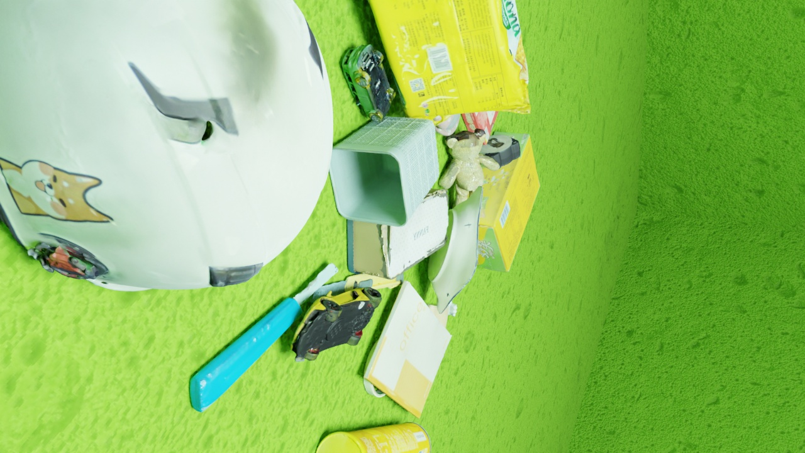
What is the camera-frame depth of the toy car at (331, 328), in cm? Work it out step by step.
Opposite edges: (295, 334), (379, 303)
Physical size across the view ≈ 10.1 cm
Apparent size = √((379 − 295)² + (334 − 303)²) = 90 px
Focal length ≈ 580 px
Distance = focal length × physical size ÷ apparent size = 580 × 10.1 ÷ 90 = 65.1 cm
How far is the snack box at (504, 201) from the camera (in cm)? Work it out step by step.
Opposite edges: (516, 133), (502, 271)
Physical size across the view ≈ 25.4 cm
Apparent size = √((516 − 502)² + (271 − 133)²) = 139 px
Distance = focal length × physical size ÷ apparent size = 580 × 25.4 ÷ 139 = 106.0 cm
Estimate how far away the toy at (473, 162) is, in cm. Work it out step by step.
Opposite edges: (438, 183), (487, 140)
Physical size across the view ≈ 10.2 cm
Apparent size = √((487 − 438)² + (183 − 140)²) = 65 px
Distance = focal length × physical size ÷ apparent size = 580 × 10.2 ÷ 65 = 91.0 cm
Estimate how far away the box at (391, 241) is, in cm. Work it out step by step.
Opposite edges: (347, 257), (448, 222)
Physical size across the view ≈ 13.7 cm
Apparent size = √((448 − 347)² + (257 − 222)²) = 107 px
Distance = focal length × physical size ÷ apparent size = 580 × 13.7 ÷ 107 = 74.3 cm
